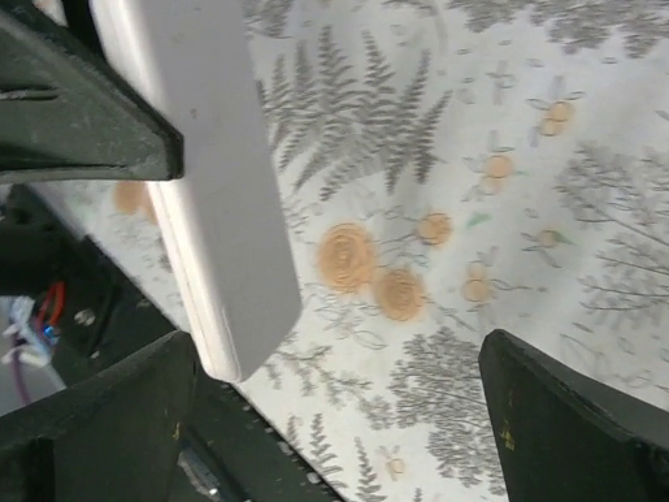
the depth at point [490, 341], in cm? 14 cm
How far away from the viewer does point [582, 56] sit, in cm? 25 cm
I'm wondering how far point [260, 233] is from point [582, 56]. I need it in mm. 170 mm
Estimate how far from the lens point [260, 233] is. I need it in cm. 20 cm
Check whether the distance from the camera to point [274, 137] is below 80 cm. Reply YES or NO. YES
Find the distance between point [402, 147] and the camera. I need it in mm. 306 mm
